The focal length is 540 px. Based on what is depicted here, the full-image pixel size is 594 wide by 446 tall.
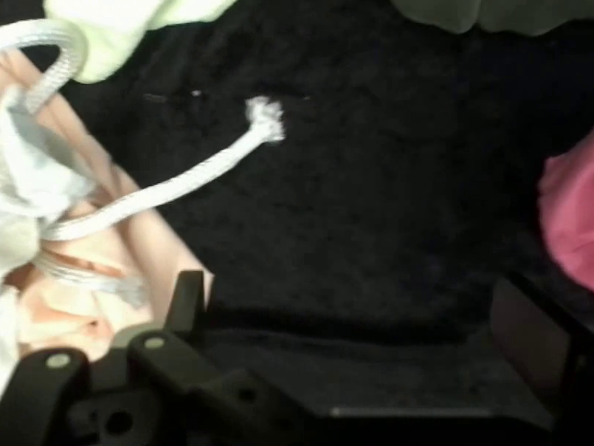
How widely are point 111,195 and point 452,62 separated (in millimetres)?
234

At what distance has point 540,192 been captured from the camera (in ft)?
1.116

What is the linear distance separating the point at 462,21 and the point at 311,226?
15.3 centimetres

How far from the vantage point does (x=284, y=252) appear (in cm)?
37.6

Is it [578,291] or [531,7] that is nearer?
[531,7]

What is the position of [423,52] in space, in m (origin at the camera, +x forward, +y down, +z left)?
(0.330, -0.102, -0.074)

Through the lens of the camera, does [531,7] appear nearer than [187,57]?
Yes

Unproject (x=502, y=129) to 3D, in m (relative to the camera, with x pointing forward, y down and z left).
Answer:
(0.335, -0.056, -0.121)

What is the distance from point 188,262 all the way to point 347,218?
11.5 cm

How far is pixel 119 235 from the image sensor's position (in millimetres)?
345

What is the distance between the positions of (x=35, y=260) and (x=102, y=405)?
27.0cm

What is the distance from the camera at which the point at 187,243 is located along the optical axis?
0.384 metres

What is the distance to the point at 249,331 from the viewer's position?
0.394 m

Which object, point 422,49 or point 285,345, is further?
point 285,345

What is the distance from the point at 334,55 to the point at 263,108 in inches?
2.18

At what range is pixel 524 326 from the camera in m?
0.148

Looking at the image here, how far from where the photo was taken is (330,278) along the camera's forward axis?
0.376 m

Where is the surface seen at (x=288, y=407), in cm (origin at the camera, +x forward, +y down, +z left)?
(9.0, 3.0, 0.2)

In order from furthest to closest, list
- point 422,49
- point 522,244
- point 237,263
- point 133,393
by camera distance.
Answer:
point 237,263 → point 522,244 → point 422,49 → point 133,393

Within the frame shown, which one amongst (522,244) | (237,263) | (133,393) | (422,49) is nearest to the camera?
(133,393)

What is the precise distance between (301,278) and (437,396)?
4.89 inches

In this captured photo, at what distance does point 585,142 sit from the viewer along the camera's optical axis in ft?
1.022

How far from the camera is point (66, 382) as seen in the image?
0.320ft
